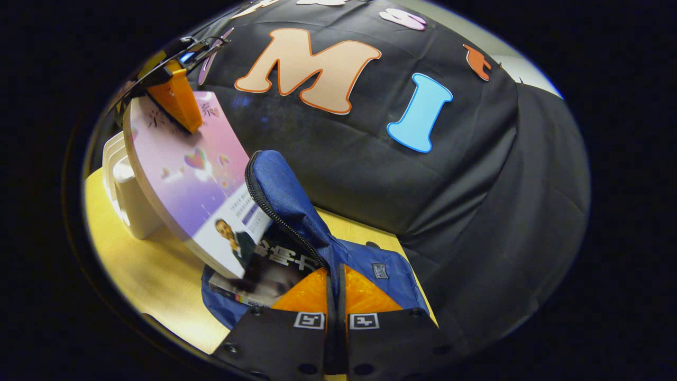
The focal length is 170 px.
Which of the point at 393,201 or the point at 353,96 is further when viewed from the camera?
the point at 393,201

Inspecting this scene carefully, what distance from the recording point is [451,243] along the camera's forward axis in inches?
26.86

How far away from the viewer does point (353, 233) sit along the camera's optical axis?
54.1 centimetres

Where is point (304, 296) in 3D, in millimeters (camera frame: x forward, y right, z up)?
(87, -22, -72)

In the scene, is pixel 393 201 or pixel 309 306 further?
pixel 393 201

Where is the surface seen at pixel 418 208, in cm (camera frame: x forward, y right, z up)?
(58.2, 29.5, -5.6)

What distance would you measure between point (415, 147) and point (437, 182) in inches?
6.73

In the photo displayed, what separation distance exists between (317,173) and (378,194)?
216mm

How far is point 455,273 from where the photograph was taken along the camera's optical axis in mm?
599

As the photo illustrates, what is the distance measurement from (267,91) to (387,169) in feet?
1.550

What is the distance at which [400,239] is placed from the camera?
658 millimetres

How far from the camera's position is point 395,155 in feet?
1.616

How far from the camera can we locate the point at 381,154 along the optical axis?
1.614ft

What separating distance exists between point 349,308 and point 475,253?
81.4 centimetres

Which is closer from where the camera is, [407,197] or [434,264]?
[407,197]

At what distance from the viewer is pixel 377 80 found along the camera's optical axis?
0.381 meters

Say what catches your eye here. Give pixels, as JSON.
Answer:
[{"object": "yellow wood-grain desk", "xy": [143, 270]}]

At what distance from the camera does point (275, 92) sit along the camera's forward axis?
39.4 cm
